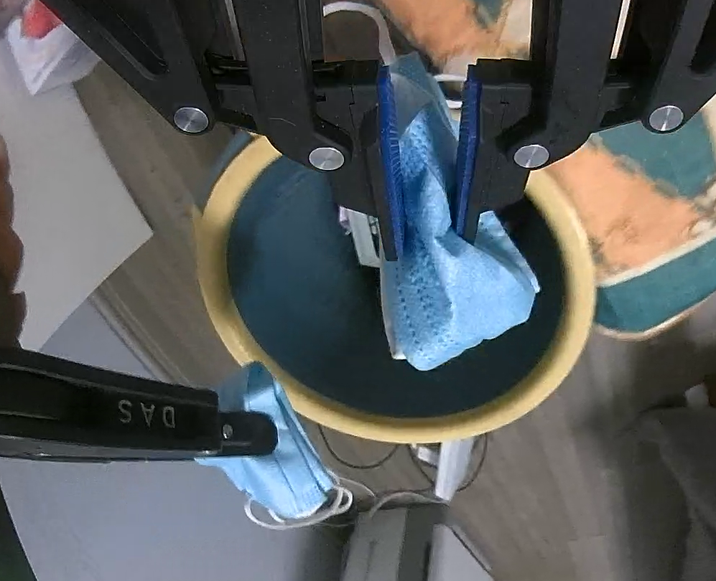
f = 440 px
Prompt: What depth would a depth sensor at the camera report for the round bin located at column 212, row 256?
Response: About 285 millimeters from the camera.

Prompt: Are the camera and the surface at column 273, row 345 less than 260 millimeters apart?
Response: no

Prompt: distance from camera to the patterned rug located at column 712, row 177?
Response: Looks like 194 millimeters.

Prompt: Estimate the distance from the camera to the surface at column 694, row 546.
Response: The depth is 558 millimeters.

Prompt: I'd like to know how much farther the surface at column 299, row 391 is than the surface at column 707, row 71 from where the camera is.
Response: 300 millimeters.

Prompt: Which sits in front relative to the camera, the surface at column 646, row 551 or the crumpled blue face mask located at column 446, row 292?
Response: That would be the crumpled blue face mask located at column 446, row 292.

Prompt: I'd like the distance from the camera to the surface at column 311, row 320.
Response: That's 395 millimeters.

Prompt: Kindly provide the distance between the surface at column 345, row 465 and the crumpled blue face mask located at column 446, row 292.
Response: Best guess: 822 millimeters.

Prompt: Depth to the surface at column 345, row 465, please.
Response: It's roughly 851 millimeters from the lens.

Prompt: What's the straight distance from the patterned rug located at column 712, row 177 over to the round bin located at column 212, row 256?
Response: The distance is about 318 millimeters.

